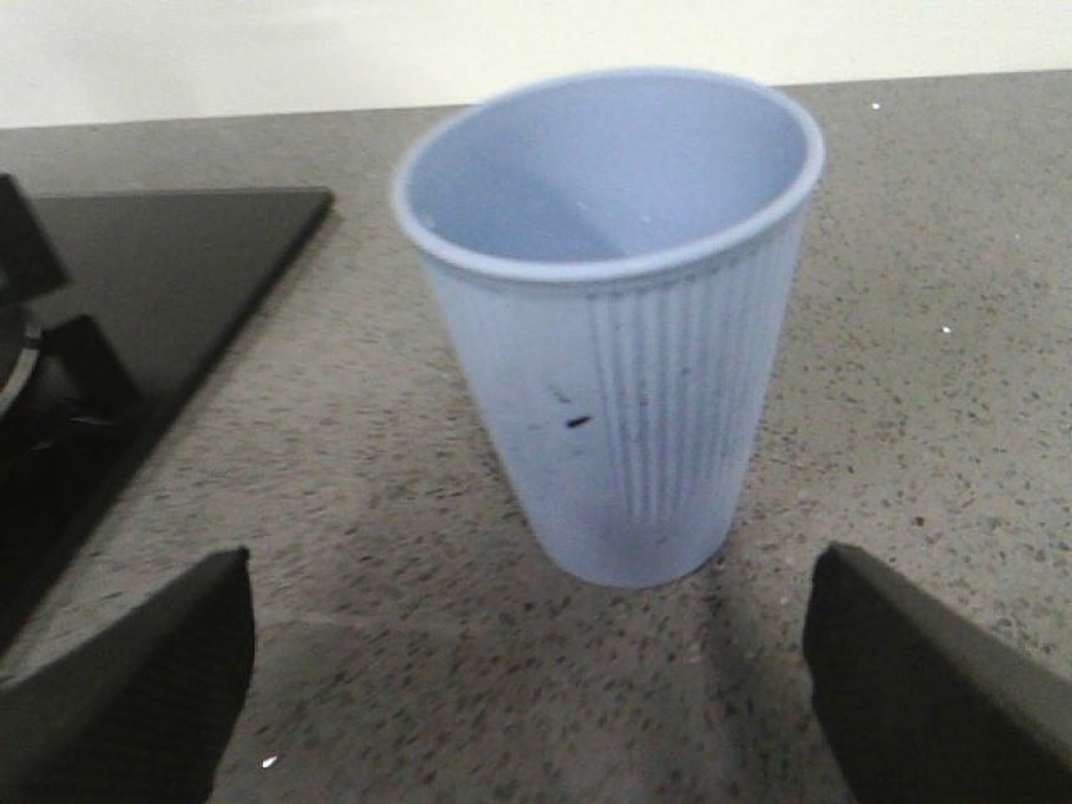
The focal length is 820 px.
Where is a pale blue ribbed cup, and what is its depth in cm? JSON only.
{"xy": [605, 221], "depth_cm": 20.5}
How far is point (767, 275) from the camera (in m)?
0.144
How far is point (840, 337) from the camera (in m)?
0.271
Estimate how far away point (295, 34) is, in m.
0.445
